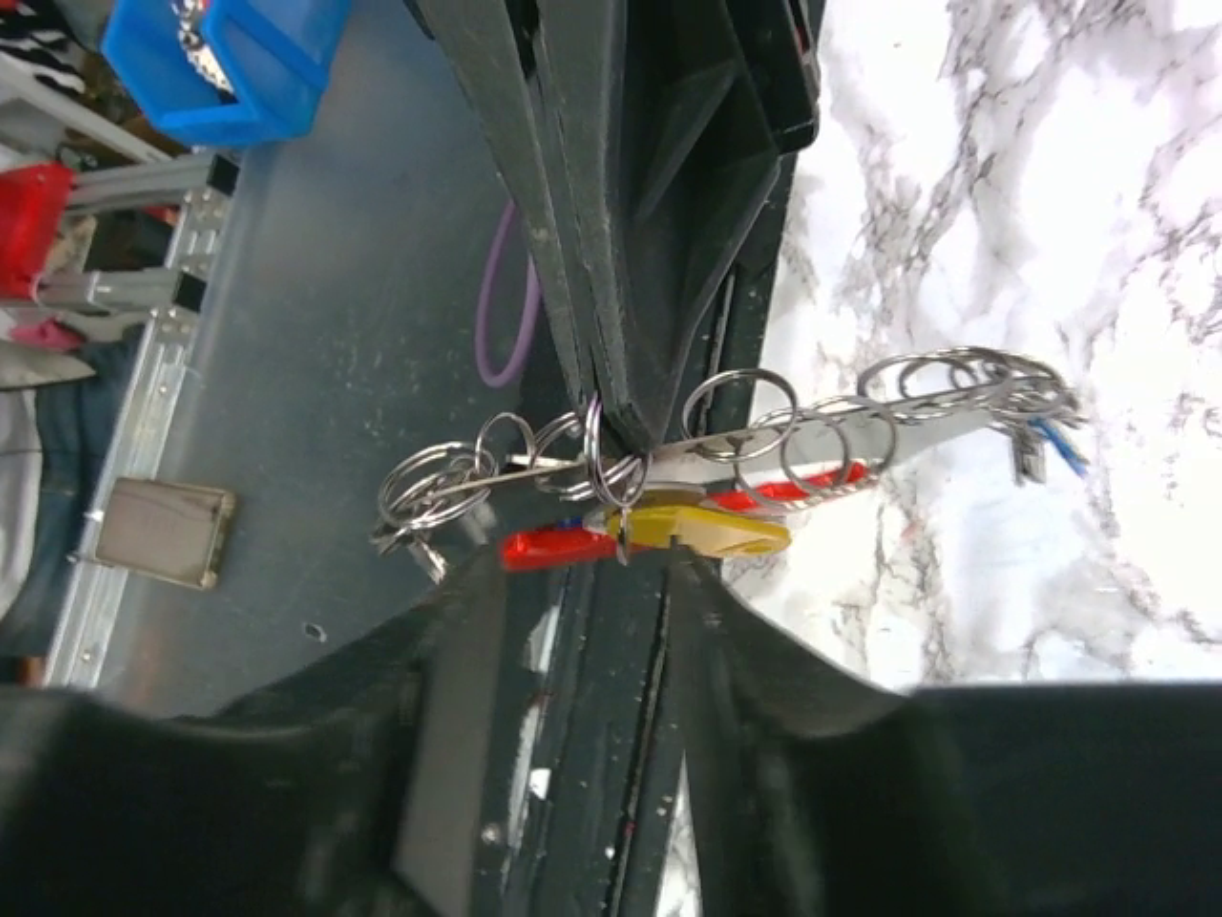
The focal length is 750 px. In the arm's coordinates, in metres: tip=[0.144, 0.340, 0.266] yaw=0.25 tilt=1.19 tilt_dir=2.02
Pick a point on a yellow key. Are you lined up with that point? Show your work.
Yellow key: pixel (715, 533)
Going straight down, the gripper lands at: (829, 623)
Error right in the picture ≈ 0.019 m (measured in the arm's xy plane; from this camera angle, the point appears left of the landing spot)
Error up in the picture ≈ 0.009 m
Picture right, in the arm's axes = (cos(yaw), sin(yaw)) = (cos(0.25), sin(0.25)) = (0.969, 0.247)
Picture up, in the arm's axes = (-sin(yaw), cos(yaw)) = (-0.247, 0.969)
Move = error right · picture right + error up · picture up = 0.019 · (0.969, 0.247) + 0.009 · (-0.247, 0.969) = (0.016, 0.013) m
Goal = tip + move = (0.144, 0.340) + (0.016, 0.013) = (0.160, 0.353) m
Length of the move = √(0.016² + 0.013²) = 0.021 m
Lined up (within 0.02 m)? 0.021 ≥ 0.02, so no
